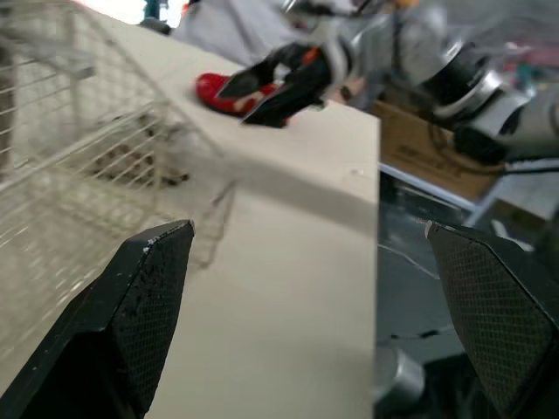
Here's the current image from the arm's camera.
**In this picture, how far from the camera is the spot at pixel (512, 98)?
A. 13.7 inches
B. 7.5 inches**
A

**Is the spot at pixel (323, 215) less than 30 inches from the camera?
A. Yes
B. No**
A

**Estimate the true distance between the spot at pixel (71, 197) and the spot at pixel (480, 304).
A. 7.8 inches
B. 24.9 inches
C. 13.9 inches
D. 44.6 inches**
C

**Give the depth of the spot at pixel (480, 304) relative to the camera.
A. 10.9 inches
B. 5.7 inches
C. 3.0 inches
D. 21.0 inches**
C

